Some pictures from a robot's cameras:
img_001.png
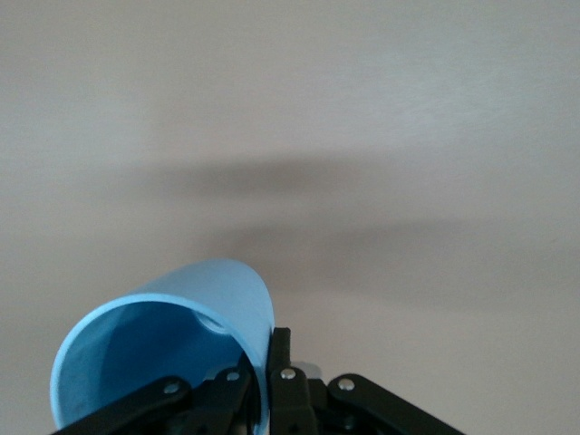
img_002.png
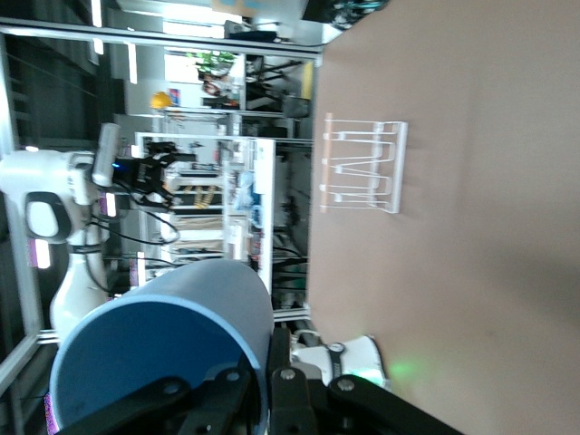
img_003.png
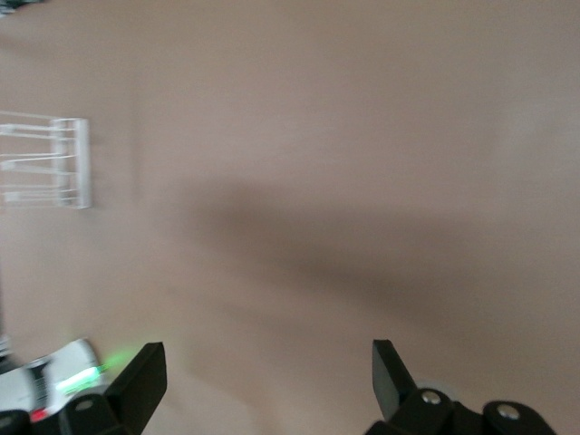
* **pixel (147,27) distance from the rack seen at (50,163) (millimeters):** 560
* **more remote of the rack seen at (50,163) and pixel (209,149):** rack seen at (50,163)
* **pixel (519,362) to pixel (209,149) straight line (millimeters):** 573
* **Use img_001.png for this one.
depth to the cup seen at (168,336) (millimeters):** 189
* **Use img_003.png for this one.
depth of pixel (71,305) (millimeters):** 1064
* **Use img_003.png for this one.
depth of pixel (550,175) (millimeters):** 377
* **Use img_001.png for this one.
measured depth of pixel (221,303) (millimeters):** 130
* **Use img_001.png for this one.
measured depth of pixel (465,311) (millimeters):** 286
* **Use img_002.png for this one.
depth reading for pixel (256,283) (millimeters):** 175
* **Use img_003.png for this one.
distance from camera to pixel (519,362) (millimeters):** 413
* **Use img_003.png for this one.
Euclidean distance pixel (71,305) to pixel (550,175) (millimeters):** 1220
